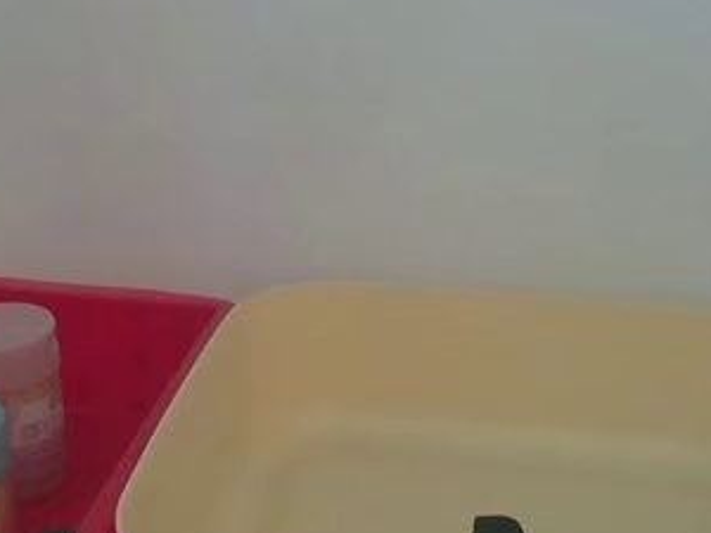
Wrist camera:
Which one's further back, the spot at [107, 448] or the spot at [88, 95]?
The spot at [88, 95]
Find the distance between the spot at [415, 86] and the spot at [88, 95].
18.3 centimetres
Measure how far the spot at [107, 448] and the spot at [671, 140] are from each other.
31.0 centimetres
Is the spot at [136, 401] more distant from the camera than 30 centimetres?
Yes
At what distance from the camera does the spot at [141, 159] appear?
53.0 centimetres
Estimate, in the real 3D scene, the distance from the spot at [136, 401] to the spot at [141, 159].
14.4 centimetres
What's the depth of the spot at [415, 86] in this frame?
48.5 centimetres
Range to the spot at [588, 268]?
50.4 centimetres
